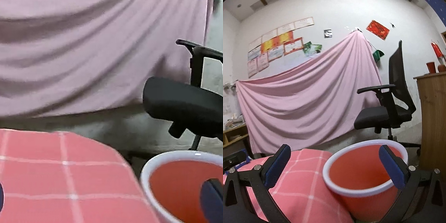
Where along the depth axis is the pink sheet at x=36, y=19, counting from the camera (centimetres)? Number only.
96.2
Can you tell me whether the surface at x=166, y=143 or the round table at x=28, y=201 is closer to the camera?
round table at x=28, y=201
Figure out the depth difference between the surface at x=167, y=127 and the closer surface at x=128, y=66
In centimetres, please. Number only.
26.6
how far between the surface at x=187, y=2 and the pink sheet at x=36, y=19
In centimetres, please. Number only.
78.8
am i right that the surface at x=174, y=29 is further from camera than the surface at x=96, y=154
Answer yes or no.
Yes.
